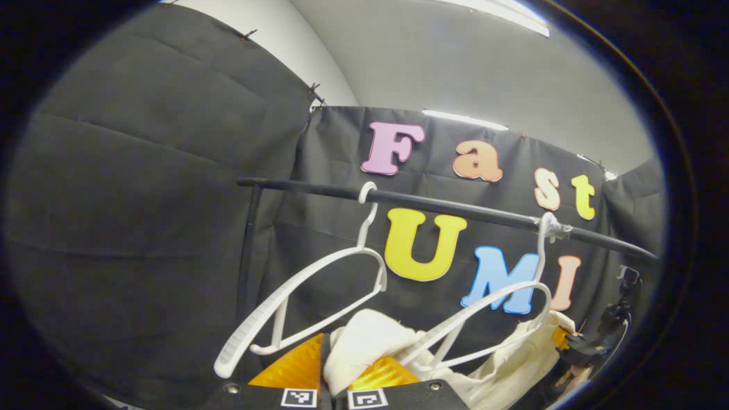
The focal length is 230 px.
> The black rail at 444,209: less than 50 cm from camera? Format: JSON
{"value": true}
> How far does pixel 203,78 lie from the point of view of this shot? (Unit: cm) Roughly is fine. Format: JSON
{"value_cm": 53}
> distance camera pixel 500,141
(Unit: cm) Roughly is fine. Format: JSON
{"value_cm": 93}
> Between pixel 214,150 and the black rail at 444,209, how far is it? (Unit: cm) Roughly is fine. Format: JSON
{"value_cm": 79}
> Could you check which is nearer to the camera, pixel 414,225 or pixel 214,150? Format: JSON
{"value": "pixel 214,150"}
> Not the pixel distance, the real one: how far is pixel 194,118 from pixel 382,299? (Unit: cm) Roughly is fine. Format: JSON
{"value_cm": 105}
> Which is nearest the camera out of pixel 382,299 and pixel 194,118? Format: JSON
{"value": "pixel 194,118"}
> From the camera, how far is pixel 399,150? (Unit: cm) Roughly is fine. Format: JSON
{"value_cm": 107}
